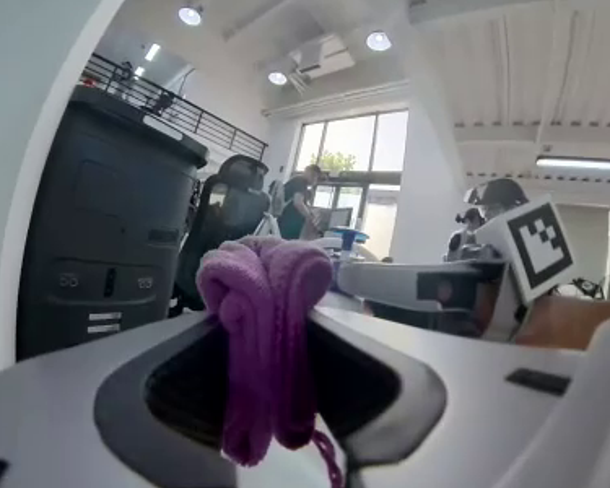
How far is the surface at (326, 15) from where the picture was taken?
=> 396.0cm
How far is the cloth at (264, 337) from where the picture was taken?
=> 9.4cm
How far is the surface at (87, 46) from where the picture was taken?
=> 23.1cm
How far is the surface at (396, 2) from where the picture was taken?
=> 106.9cm
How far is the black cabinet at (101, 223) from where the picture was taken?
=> 49.8cm
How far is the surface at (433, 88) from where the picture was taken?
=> 187.4cm
